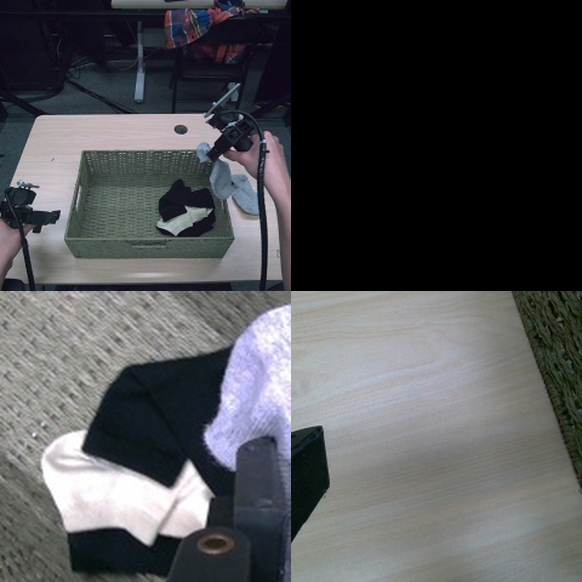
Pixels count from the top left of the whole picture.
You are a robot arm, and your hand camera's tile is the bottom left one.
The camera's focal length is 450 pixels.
How far off is the point at [138, 505] from whoever took this picture?
a. 16 centimeters b. 30 centimeters
Answer: b
Hey, which is nearer the camera, the point at [166, 464] or the point at [234, 552]?
a. the point at [234, 552] b. the point at [166, 464]
Answer: a
Camera distance of the point at [136, 292]?
a. 33 centimeters b. 66 centimeters c. 8 centimeters d. 16 centimeters
Answer: a
Give me the depth of the point at [201, 304].
a. 31 centimeters b. 20 centimeters c. 13 centimeters
Answer: a
How much distance separates the camera from the point at [228, 324]?
a. 63 centimeters b. 44 centimeters c. 31 centimeters
Answer: c
